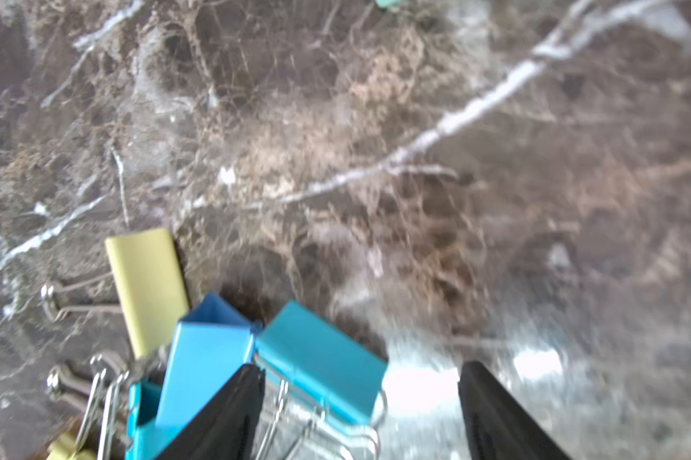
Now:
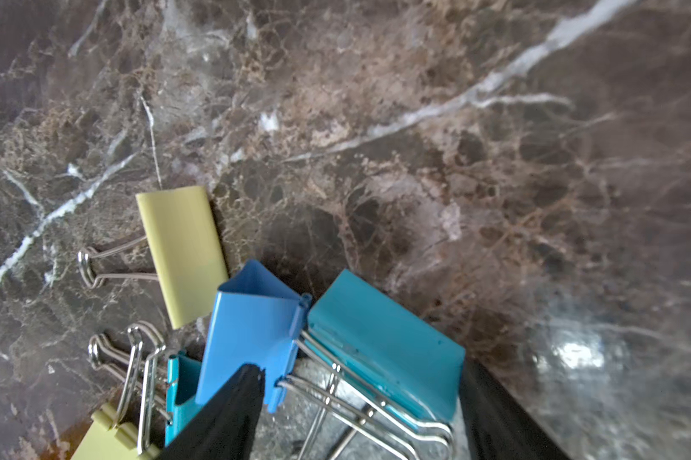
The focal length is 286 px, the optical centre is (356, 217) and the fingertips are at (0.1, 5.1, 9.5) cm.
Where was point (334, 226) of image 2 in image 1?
[282, 264]
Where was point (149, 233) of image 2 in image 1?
[116, 271]
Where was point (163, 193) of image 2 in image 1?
[130, 235]
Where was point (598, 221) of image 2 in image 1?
[479, 262]
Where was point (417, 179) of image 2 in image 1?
[348, 226]
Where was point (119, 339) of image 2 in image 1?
[81, 369]
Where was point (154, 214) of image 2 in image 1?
[121, 254]
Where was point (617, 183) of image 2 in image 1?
[490, 234]
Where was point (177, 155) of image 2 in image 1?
[144, 199]
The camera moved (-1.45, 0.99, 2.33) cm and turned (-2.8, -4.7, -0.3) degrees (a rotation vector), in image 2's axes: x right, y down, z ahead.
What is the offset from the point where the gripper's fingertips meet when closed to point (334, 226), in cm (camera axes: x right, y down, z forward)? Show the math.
Same point in image 1: (282, 264)
Lens distortion: small
Without the rotation = (282, 264) rotated by (2.8, 4.7, 0.3) degrees = (307, 249)
Shift in x = 307 - 334 = -27 px
Pixels from centre = 307 - 356 = -49 px
Depth = (focal length · move right - pixels from centre · move ahead) / shift = (286 · (-1.45) - (-49) · 2.33) / (-27) = (-414.7 - (-114.17)) / (-27) = -300.53 / (-27) = 11.1 cm
Right of the camera = (x - centre x) · depth / focal length = (334 - 356) · 11.1 / 286 = -0.9 cm
Down from the camera = (y - centre y) · depth / focal length = (226 - 217) · 11.1 / 286 = 0.3 cm
From the fingertips = (right, down, depth) - fingertips = (-0.9, 0.3, 11.1) - (0.1, 5.1, 9.5) = (-1.0, -4.8, 1.6) cm
Is that point where the fingertips would close? no
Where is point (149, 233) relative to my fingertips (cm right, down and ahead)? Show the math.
Same point in image 1: (116, 271)
Lens distortion: small, but non-square pixels can throw off triangulation
Depth ≈ 10.7 cm
Right of the camera = (x - centre x) · depth / focal length = (149 - 356) · 10.7 / 286 = -7.7 cm
Down from the camera = (y - centre y) · depth / focal length = (233 - 217) · 10.7 / 286 = 0.6 cm
From the fingertips = (right, down, depth) - fingertips = (-7.7, 0.6, 10.7) - (0.1, 5.1, 9.5) = (-7.8, -4.5, 1.2) cm
Is that point where the fingertips would close? no
